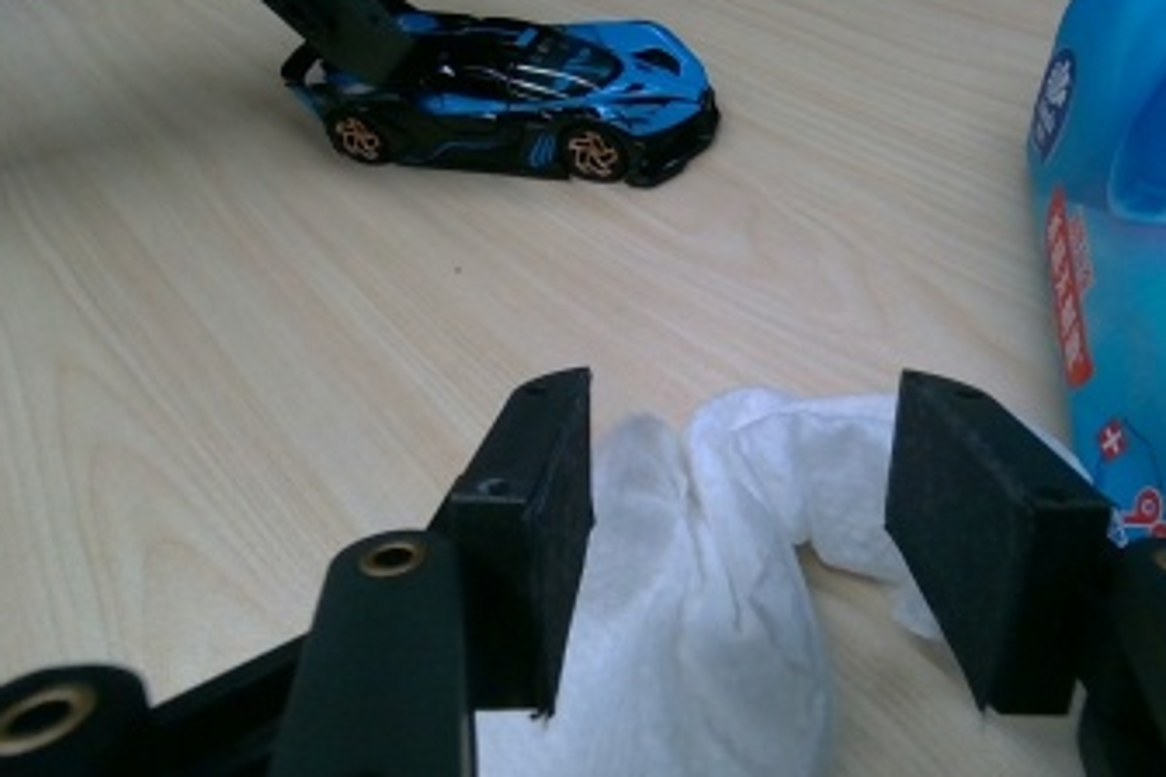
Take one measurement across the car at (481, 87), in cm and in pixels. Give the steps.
Real size ≈ 15.4 cm
Edges: (282, 72), (714, 106)
Size in the image = sqrt((714 - 282)^2 + (106 - 72)^2) = 433 px
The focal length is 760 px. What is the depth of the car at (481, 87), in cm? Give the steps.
Distance from the camera = focal length * real size / size in the image = 760 * 15.4 / 433 = 27.0 cm
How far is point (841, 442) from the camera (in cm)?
16.2
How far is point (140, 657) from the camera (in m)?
0.158
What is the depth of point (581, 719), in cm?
13.9
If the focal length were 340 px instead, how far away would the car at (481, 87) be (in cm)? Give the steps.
Distance from the camera = focal length * real size / size in the image = 340 * 15.4 / 433 = 12.1 cm
